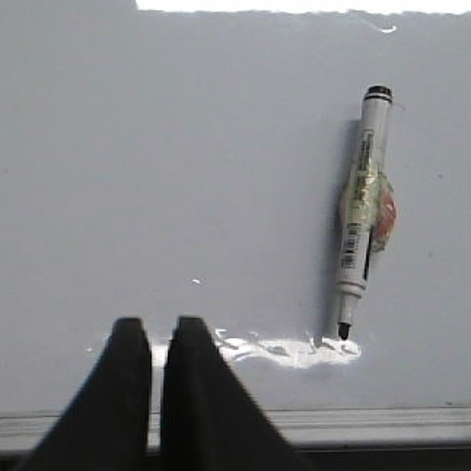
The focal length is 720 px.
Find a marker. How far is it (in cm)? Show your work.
Location: (362, 193)
Opposite edges: (345, 339), (375, 87)
Size in the image = sqrt((375 - 345)^2 + (339 - 87)^2) = 254 px
Physical size: about 13.8 cm
Distance = focal length * physical size / size in the image = 720 * 13.8 / 254 = 39.1 cm
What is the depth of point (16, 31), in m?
0.409
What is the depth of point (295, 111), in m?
0.406
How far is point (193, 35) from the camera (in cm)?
41.8
